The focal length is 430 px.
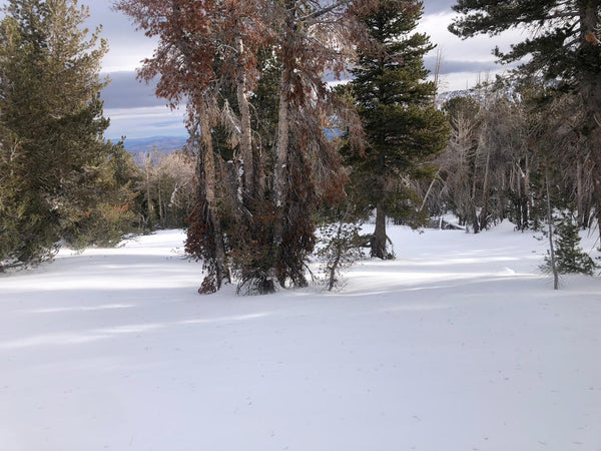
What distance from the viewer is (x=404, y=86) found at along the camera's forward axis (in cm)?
1698

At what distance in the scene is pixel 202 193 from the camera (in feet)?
33.3

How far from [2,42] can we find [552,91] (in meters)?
18.0

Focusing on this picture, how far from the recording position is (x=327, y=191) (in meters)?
10.0

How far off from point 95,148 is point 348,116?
37.4 ft

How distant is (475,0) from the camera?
32.8 feet

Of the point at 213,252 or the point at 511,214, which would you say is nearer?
the point at 213,252

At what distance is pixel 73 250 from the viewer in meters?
19.4

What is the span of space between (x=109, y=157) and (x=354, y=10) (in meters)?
15.0

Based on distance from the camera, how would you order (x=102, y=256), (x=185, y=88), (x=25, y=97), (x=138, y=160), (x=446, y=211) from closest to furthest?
(x=185, y=88) < (x=25, y=97) < (x=102, y=256) < (x=446, y=211) < (x=138, y=160)

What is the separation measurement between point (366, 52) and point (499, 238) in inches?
818

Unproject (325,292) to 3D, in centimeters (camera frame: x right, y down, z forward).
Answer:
(57, 154, 990)

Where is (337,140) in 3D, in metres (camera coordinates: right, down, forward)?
(1.32, -3.05, 15.40)

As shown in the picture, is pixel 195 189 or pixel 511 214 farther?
pixel 511 214

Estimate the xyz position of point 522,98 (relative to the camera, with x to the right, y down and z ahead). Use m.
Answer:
(12.86, -7.35, 24.81)

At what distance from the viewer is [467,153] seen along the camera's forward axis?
33.8 metres

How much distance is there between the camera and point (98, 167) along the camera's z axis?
56.0 ft

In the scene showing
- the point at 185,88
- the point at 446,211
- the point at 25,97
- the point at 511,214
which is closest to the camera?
the point at 185,88

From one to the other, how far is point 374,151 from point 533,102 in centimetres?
644

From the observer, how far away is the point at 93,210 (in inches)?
716

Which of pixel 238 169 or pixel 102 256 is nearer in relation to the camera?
pixel 238 169

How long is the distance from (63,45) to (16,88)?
170 inches

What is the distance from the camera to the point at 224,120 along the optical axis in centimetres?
1016
